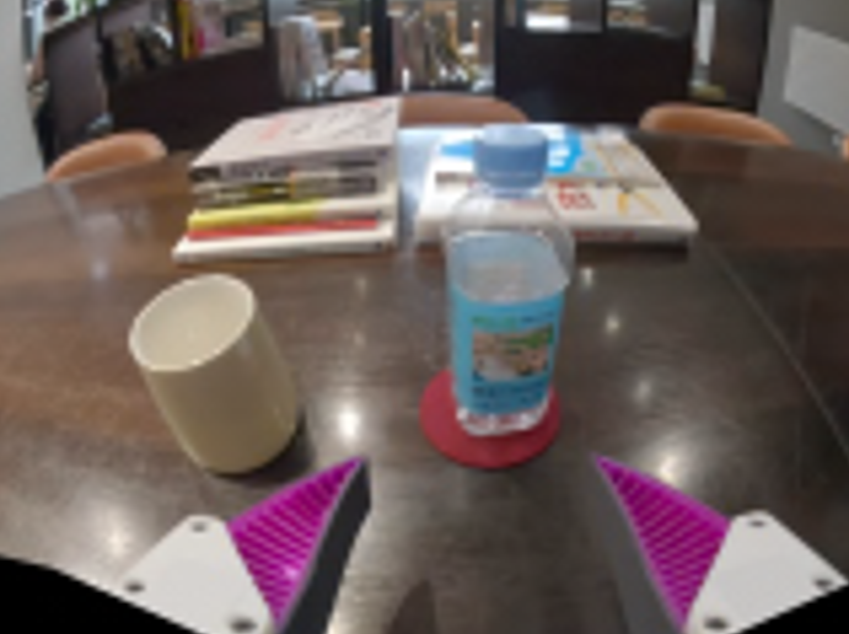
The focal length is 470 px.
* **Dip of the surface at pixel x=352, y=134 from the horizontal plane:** 2°
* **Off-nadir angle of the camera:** 50°
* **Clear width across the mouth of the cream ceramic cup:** 0.077m
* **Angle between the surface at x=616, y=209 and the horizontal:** 4°
